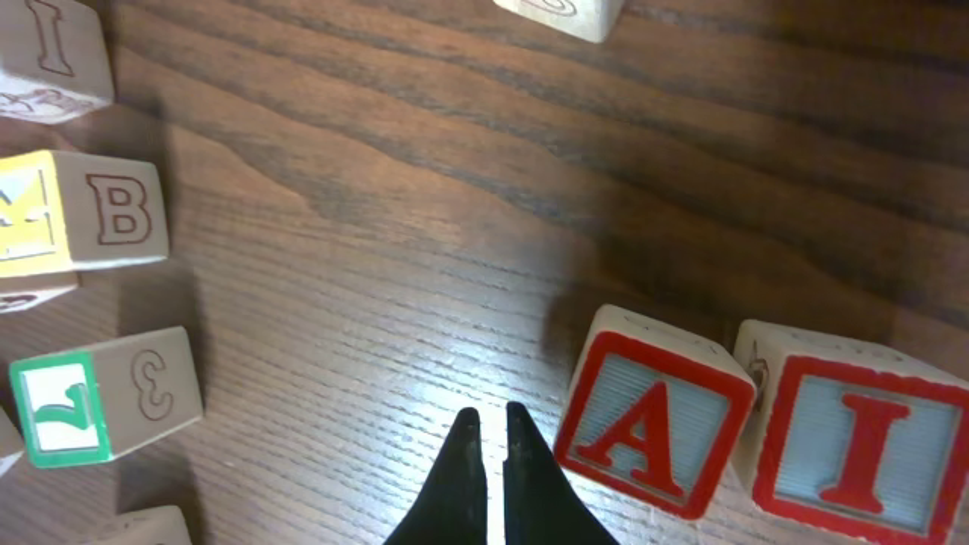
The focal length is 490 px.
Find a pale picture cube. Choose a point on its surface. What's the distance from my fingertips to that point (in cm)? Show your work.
Where the fingertips would meet: at (479, 450), depth: about 9.5 cm
Pale picture cube: at (106, 394), depth: about 12.7 cm
Forward = object depth - fingertip depth = 12.7 - 9.5 = 3.2 cm
Right of the fingertips: about -9.7 cm
Down from the fingertips: about -0.2 cm
Distance = sqrt(forward^2 + right^2 + down^2) = sqrt(3.2^2 + (-9.7)^2 + (-0.2)^2) = 10.2 cm
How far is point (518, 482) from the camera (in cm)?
7.2
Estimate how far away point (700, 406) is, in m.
0.086
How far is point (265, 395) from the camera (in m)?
0.147
